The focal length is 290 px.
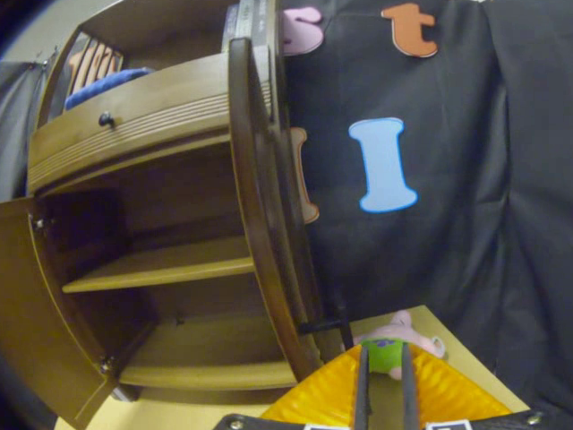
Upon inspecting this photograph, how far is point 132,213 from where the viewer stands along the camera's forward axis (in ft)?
2.440

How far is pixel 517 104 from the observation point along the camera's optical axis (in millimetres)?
645

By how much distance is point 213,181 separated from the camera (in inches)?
28.60

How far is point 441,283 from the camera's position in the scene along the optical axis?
83.0 cm

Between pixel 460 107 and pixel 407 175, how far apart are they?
1.063 feet

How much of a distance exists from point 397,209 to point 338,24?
28.09 inches

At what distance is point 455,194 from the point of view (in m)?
0.773

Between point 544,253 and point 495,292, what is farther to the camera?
point 495,292

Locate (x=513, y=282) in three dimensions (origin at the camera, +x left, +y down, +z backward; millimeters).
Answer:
(-819, 287, -790)

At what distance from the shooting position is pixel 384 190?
0.777 metres

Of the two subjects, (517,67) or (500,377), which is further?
(500,377)

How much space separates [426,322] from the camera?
0.698 m

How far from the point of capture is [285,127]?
0.495m

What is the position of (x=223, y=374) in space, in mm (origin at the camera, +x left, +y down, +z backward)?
(172, 390, -549)

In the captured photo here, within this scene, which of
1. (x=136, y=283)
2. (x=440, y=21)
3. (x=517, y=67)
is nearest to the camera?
(x=136, y=283)

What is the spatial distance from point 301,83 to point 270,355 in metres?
0.819

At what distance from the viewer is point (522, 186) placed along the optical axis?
0.696m

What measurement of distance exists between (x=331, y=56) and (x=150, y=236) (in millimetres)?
776

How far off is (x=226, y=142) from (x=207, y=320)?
663 mm

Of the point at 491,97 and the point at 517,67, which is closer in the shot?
the point at 517,67

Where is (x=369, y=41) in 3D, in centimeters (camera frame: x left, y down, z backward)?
(-20.8, -63.4, -74.3)

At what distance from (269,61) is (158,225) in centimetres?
54.9

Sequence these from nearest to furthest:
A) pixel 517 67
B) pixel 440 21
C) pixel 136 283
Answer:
pixel 136 283 < pixel 517 67 < pixel 440 21
